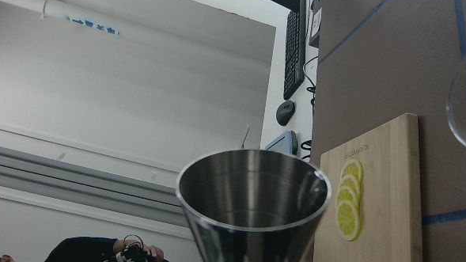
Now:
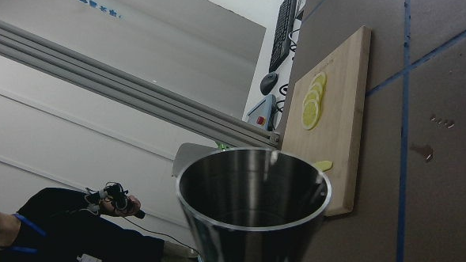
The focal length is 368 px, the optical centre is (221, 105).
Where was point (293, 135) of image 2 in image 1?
[328, 238]
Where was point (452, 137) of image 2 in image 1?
out of view
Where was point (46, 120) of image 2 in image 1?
[58, 151]
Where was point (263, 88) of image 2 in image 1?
[280, 118]
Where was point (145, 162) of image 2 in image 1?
[164, 181]
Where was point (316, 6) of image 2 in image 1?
[335, 47]
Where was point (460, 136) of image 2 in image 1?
out of view
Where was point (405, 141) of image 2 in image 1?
out of view
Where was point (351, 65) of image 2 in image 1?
[397, 169]
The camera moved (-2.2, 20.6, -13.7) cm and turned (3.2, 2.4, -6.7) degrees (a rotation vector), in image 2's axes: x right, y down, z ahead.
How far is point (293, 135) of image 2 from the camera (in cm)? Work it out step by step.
Match in image 1: (328, 238)
Lens distortion: small
Corrected for the turn = (328, 238) rotated by (-3.2, -2.4, 6.7) degrees = (296, 271)
Disparity in y = 271 - 135 = 136 px
Pixels from centre = 271 - 105 = 166 px
Depth = (focal length * move down - pixels from centre * move ahead) / disparity = (368 * 20.6 - 166 * (-13.7)) / 136 = (7580.8 - (-2274.2)) / 136 = 9855 / 136 = 72.5 cm
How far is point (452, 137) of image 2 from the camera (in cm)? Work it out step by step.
Match in image 1: out of view, so can't triangulate
Estimated depth ≈ 39.0 cm
